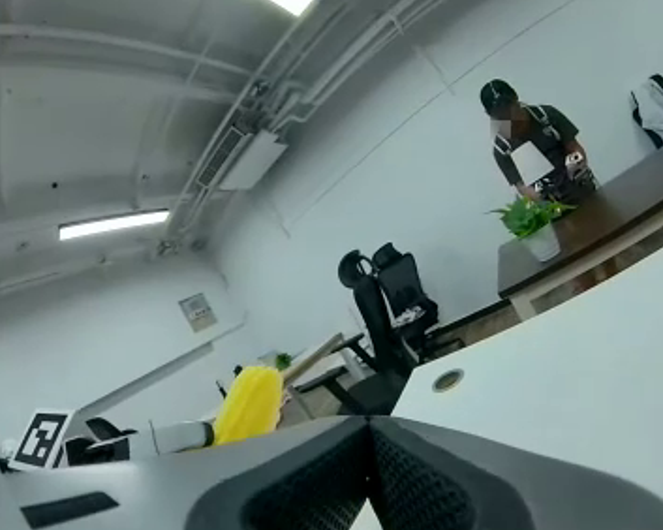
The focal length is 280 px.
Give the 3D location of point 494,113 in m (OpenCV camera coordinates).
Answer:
(0.845, -0.820, 1.264)

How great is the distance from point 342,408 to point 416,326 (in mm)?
1205

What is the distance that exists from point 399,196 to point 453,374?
2.706 meters

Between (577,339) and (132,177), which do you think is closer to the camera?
(577,339)

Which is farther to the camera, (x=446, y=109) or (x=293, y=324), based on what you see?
(x=293, y=324)

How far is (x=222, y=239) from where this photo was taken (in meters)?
4.908

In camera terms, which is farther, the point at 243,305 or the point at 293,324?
the point at 243,305

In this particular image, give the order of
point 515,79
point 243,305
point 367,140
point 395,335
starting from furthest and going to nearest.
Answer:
1. point 243,305
2. point 367,140
3. point 515,79
4. point 395,335

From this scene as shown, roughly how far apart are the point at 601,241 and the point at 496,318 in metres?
2.151

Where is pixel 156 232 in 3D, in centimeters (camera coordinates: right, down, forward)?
(-277.0, -52.9, 422.6)

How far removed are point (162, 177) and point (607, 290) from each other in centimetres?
433.1

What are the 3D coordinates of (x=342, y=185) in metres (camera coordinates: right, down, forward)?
(0.124, -0.953, 3.330)

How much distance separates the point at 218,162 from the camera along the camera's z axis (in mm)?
3123

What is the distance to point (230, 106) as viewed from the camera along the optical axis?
10.191 ft

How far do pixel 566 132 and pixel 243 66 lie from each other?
312.6 cm

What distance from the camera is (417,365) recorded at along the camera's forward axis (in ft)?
4.497

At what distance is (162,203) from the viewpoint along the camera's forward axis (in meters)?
3.826

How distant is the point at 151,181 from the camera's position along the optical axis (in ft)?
11.209

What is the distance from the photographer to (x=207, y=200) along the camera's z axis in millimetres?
3834

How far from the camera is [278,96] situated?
2808 mm

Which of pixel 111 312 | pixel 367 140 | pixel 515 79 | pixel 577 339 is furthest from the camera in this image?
pixel 111 312

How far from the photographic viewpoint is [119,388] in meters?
3.191

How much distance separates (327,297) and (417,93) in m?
2.698
